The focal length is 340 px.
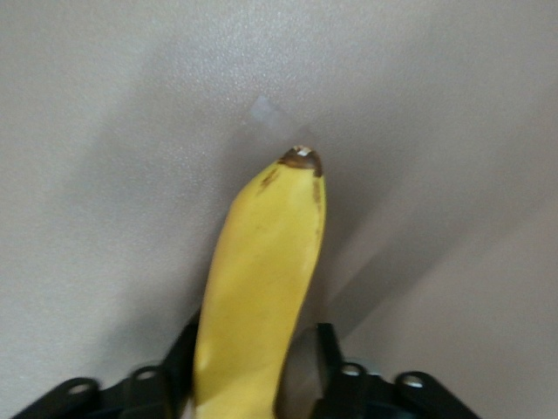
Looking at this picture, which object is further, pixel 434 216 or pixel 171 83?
pixel 434 216

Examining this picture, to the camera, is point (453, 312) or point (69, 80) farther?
point (453, 312)

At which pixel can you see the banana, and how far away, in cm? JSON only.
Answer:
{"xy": [262, 271], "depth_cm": 11.2}

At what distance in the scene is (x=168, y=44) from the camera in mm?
118

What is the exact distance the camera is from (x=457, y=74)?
0.128 m

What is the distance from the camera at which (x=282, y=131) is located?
12.8 centimetres

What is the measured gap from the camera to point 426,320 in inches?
6.02

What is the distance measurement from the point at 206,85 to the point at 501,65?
0.112 metres

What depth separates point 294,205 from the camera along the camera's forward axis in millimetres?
109

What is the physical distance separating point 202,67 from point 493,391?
0.650ft

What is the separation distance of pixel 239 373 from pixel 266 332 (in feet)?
0.061

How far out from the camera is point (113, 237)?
0.133 meters

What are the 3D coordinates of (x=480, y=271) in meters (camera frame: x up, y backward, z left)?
(-0.026, -0.149, -0.088)

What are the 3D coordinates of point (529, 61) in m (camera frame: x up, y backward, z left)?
(0.058, -0.129, -0.095)

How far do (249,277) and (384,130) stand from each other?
0.076 metres

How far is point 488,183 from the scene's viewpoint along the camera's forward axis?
139mm

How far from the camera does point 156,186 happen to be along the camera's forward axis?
129mm
